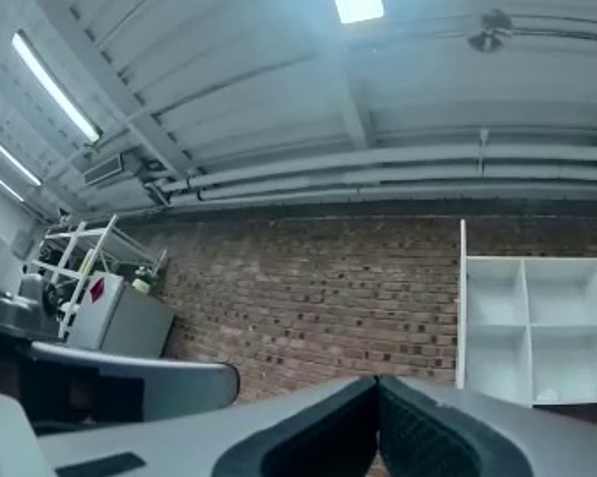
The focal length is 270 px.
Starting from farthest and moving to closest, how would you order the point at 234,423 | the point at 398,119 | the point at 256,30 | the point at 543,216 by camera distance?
the point at 398,119
the point at 256,30
the point at 543,216
the point at 234,423

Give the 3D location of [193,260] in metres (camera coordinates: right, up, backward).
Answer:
(-0.935, -0.188, -2.420)

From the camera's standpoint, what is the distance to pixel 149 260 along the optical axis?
8.390 feet

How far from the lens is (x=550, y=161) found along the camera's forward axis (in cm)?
106.0

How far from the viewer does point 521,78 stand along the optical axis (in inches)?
40.45

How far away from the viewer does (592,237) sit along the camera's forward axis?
95.6 cm

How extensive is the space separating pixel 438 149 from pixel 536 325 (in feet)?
3.362

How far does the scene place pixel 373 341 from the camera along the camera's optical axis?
1.336 m

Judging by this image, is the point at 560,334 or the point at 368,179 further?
the point at 368,179

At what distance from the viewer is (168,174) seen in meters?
2.669

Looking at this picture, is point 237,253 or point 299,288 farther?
point 237,253

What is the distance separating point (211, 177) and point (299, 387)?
1680 millimetres

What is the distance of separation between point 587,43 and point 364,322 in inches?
78.60

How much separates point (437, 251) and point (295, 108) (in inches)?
54.22

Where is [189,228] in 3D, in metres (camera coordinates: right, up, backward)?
(-1.084, 0.099, -2.723)

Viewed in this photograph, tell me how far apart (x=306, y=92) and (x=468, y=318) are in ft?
5.582

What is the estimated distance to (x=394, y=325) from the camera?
4.347 feet

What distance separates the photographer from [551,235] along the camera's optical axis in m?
1.104

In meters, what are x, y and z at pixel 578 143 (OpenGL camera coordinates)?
(1.795, 0.685, -1.096)

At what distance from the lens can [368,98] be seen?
157.1 centimetres

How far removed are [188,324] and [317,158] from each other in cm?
155.2

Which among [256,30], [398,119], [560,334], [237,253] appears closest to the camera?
[560,334]
